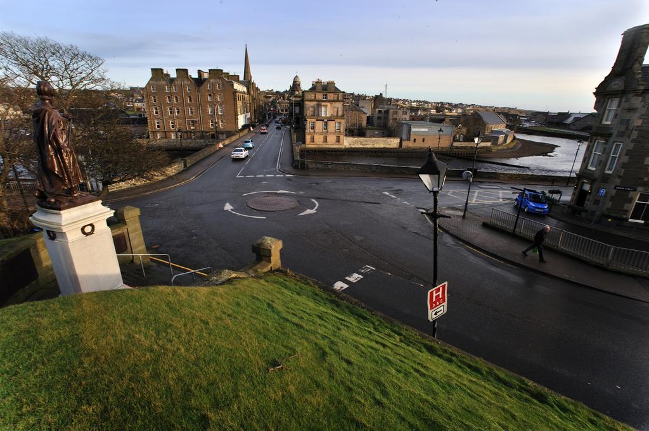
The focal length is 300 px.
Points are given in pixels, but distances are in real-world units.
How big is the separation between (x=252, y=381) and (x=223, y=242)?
36.1ft

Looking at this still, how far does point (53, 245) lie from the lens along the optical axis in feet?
19.3

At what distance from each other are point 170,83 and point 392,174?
57.7 metres

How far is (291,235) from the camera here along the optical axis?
50.4 ft

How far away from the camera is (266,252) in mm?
10031

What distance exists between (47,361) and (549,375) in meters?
9.82

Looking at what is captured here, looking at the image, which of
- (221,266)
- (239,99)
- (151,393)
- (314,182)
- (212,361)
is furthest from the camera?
(239,99)

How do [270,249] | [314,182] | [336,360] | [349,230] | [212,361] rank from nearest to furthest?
[212,361]
[336,360]
[270,249]
[349,230]
[314,182]

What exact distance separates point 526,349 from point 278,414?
759 centimetres

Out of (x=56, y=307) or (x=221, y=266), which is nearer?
(x=56, y=307)

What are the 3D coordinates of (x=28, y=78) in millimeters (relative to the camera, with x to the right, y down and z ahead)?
(-16363, -7611, 16422)

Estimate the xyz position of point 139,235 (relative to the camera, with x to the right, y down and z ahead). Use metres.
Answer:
(-7.17, 0.78, 11.48)

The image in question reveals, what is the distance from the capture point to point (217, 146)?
45.7 meters

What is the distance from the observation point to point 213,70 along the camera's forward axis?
66.0 meters

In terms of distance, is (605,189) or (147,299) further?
(605,189)

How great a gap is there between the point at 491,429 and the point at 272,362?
3.36 metres

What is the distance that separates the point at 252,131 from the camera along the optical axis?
79.8 metres

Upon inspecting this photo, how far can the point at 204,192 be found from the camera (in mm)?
23266

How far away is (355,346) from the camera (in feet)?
19.1

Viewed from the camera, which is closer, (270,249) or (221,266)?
(270,249)

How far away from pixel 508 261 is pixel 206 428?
1423 cm

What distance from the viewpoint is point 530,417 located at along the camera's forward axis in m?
5.09

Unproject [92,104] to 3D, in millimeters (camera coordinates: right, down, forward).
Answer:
(-14641, -7031, 18703)
